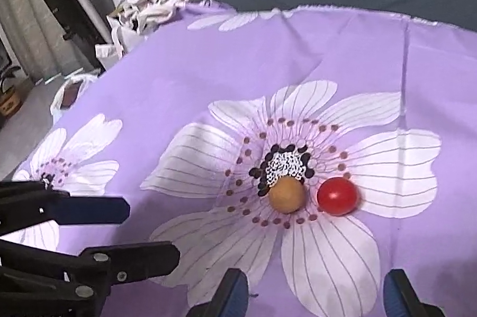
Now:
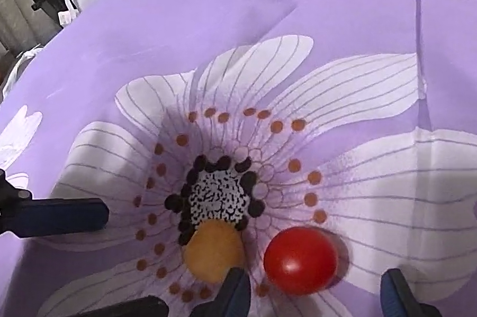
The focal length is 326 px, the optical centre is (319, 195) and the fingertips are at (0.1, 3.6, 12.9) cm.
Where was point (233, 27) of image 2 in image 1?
[282, 73]
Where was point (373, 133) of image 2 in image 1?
[375, 132]
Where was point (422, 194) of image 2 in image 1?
[401, 161]
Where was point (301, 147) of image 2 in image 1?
[336, 139]
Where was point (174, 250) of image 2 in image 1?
[255, 200]
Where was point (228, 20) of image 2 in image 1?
[276, 68]
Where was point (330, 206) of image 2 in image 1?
[352, 170]
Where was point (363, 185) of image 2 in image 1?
[370, 158]
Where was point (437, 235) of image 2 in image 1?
[409, 181]
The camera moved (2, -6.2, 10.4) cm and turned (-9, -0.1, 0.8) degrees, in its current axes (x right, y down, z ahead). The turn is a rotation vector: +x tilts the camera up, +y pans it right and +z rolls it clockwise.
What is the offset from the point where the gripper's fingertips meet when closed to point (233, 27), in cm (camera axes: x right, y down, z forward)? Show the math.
Same point in image 1: (282, 73)
Lens distortion: too large to triangulate
Depth by eye ≈ 21.3 cm
Right of the camera ≈ -6.4 cm
Down from the camera ≈ -12.5 cm
Offset = (right, down, depth) − fingertips = (-6.4, -12.5, 21.3) − (0.1, 3.6, 12.9) = (-6.5, -16.1, 8.4) cm
Between the fingers? no
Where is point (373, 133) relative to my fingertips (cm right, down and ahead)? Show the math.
Same point in image 1: (375, 132)
Lens distortion: small
Without the rotation = (375, 132) rotated by (9, 0.1, -0.8) degrees = (377, 76)
Parallax in y = 76 − 133 = -57 px
Pixels from centre = 76 − 195 = -119 px
Depth = (focal length × move down − pixels from centre × move ahead) / parallax = (326 × (-6.2) − (-119) × 10.4) / (-57) = (-2021.2 − (-1237.6)) / (-57) = -783.6 / (-57) = 13.7 cm
Right of the camera = (x − centre x) × depth / focal length = (373 − 319) × 13.7 / 326 = 2.3 cm
Down from the camera = (y − centre y) × depth / focal length = (133 − 195) × 13.7 / 326 = -2.6 cm
Offset = (right, down, depth) − fingertips = (2.3, -2.6, 13.7) − (0.1, 3.6, 12.9) = (2.2, -6.2, 0.8) cm
Between the fingers? no
